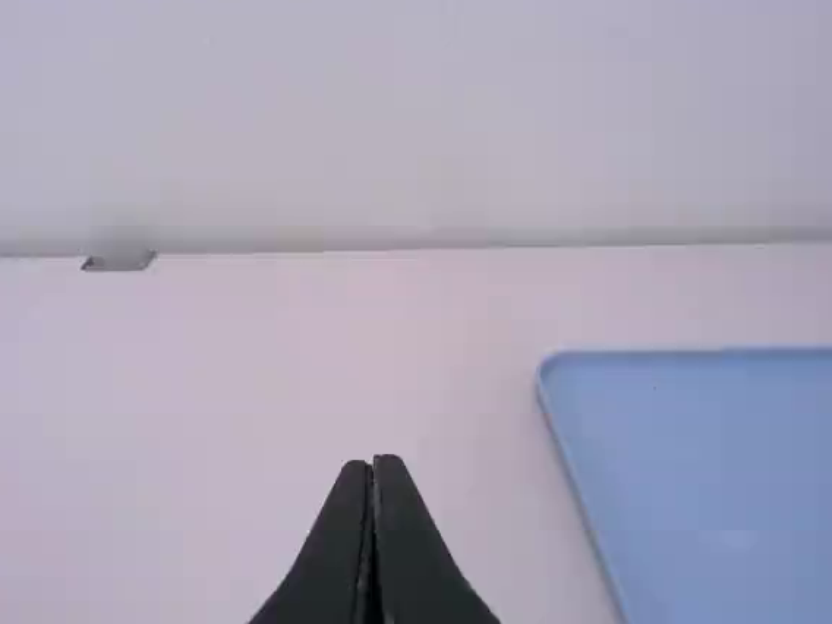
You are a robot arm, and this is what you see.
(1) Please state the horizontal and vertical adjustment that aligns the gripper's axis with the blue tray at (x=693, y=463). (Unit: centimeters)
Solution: You'd move 19.1 centimeters to the right and 17.6 centimeters down.
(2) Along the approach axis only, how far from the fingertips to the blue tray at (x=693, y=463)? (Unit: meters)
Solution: Looks like 0.190 meters.
